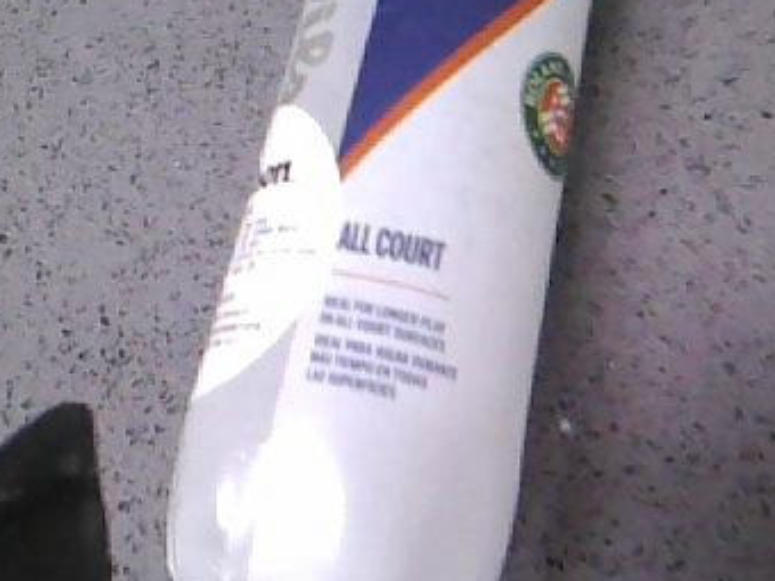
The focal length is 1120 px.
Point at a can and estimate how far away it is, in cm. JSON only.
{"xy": [345, 493], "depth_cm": 21.8}
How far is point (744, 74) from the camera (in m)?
0.316
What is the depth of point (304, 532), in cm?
21.6
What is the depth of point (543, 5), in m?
0.268
